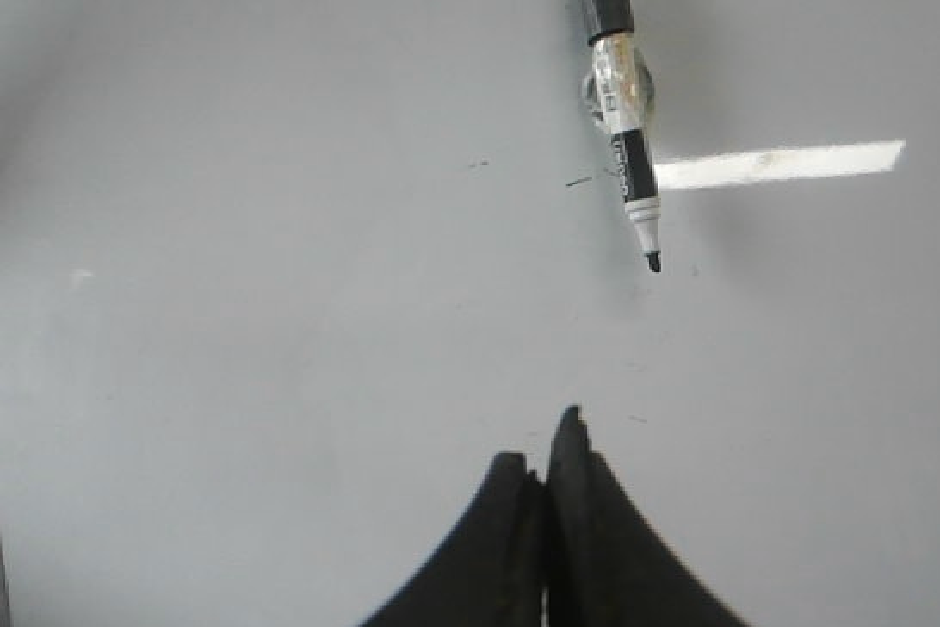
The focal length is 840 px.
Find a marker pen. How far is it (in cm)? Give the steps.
Pixel: (606, 4)
Endpoints: (602, 111), (644, 104)
Size in the image = √((644 − 602)² + (111 − 104)²) = 43 px
Physical size ≈ 1.7 cm
Distance = focal length × physical size ÷ size in the image = 840 × 1.7 ÷ 43 = 33.2 cm
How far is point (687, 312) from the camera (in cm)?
37.1
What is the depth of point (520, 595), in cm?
8.7
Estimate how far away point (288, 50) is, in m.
0.36
